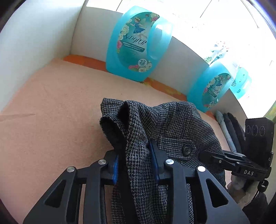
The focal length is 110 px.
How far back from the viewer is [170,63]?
0.33 meters

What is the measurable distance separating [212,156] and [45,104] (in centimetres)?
28.8

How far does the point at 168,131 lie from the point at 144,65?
0.22 meters

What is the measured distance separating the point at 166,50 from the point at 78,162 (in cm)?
37.7

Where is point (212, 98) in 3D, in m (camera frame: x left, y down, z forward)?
(-0.307, -0.066, 0.343)

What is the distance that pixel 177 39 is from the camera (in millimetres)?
267

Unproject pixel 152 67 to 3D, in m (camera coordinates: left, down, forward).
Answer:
(-0.050, -0.141, 0.294)

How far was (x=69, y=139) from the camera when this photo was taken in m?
0.12

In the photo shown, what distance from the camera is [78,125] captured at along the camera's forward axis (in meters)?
0.14

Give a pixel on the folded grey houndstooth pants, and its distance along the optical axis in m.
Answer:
(172,123), 0.144 m

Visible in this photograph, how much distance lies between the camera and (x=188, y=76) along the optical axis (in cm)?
35.9

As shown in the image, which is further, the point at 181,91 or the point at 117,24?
the point at 181,91

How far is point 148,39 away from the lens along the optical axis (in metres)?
0.22

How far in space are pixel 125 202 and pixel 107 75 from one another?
28.0 centimetres

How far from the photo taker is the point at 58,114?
0.448ft

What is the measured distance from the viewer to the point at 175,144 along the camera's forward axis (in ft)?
0.46

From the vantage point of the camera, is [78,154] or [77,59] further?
[77,59]

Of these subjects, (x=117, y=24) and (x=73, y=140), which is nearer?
(x=73, y=140)
